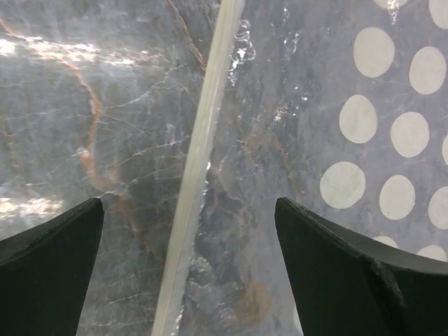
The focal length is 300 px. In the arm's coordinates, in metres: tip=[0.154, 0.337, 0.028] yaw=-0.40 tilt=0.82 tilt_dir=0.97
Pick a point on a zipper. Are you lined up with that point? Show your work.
Zipper: at (201, 161)
Going straight down, the gripper lands at: (181, 195)
Gap right in the image ≈ 0.012 m
Gap up in the image ≈ 0.019 m
Image right, in the arm's axes = (cos(yaw), sin(yaw)) = (cos(-0.40), sin(-0.40)) = (0.921, -0.389)
Image up, in the arm's axes = (-sin(yaw), cos(yaw)) = (0.389, 0.921)
Move = gap right · image right + gap up · image up = 0.012 · (0.921, -0.389) + 0.019 · (0.389, 0.921) = (0.018, 0.013) m
Target = tip + move = (0.154, 0.337) + (0.018, 0.013) = (0.172, 0.350) m
Length of the move = √(0.018² + 0.013²) = 0.022 m
Lined up (within 0.02 m)? 0.022 ≥ 0.02, so no
